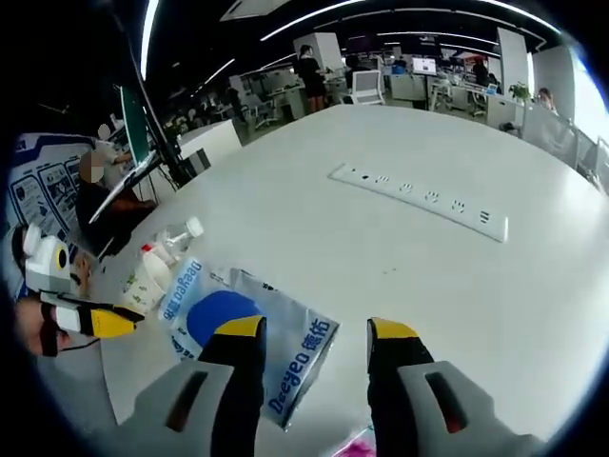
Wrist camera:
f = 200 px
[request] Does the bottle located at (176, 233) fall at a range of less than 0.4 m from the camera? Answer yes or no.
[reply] Yes
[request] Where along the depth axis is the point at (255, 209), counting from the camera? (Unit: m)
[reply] 0.323 m
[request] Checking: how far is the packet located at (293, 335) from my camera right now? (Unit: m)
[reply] 0.154 m
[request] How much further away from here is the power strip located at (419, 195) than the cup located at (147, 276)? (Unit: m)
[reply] 0.075 m
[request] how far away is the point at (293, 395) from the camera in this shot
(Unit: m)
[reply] 0.108 m
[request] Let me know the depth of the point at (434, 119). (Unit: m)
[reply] 0.503 m
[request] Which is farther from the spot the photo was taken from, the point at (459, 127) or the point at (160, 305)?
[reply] The point at (459, 127)
